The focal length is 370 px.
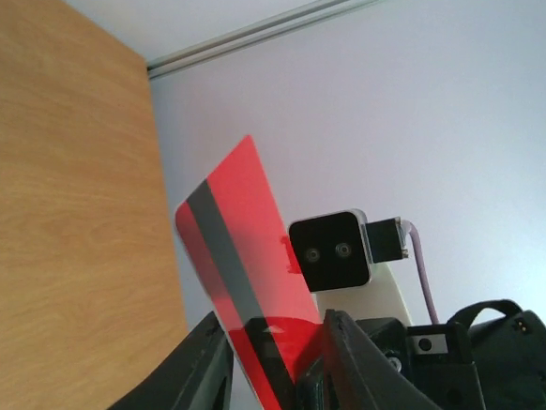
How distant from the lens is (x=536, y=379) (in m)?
0.20

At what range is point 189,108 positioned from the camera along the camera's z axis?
30.90 inches

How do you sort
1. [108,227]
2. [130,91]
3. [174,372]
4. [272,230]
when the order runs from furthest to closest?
1. [130,91]
2. [108,227]
3. [272,230]
4. [174,372]

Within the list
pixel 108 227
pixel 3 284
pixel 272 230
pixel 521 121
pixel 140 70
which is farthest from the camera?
pixel 140 70

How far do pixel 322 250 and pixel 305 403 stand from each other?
10.0 centimetres

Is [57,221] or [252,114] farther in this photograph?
[252,114]

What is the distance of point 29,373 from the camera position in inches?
15.54

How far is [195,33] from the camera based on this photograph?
0.72 m

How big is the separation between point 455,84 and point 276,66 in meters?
0.34

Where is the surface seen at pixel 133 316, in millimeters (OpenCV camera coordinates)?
(-216, 173, 571)

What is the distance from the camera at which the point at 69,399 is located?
0.43 metres

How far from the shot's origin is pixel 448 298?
638 millimetres

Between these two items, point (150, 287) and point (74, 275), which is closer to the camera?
point (74, 275)

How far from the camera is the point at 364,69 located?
693 mm

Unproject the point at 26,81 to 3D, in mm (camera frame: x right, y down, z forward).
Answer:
(-320, -161, 473)

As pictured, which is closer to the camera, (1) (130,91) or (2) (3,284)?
(2) (3,284)

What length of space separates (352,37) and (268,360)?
0.72m

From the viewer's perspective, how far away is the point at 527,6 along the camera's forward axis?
0.63 metres

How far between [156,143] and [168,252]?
225 mm

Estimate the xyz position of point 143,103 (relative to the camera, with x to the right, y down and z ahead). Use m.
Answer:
(-0.260, -0.203, 0.732)

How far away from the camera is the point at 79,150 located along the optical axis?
538 mm

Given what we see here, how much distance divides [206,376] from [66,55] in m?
0.63

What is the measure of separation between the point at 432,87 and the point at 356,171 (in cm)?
20.3
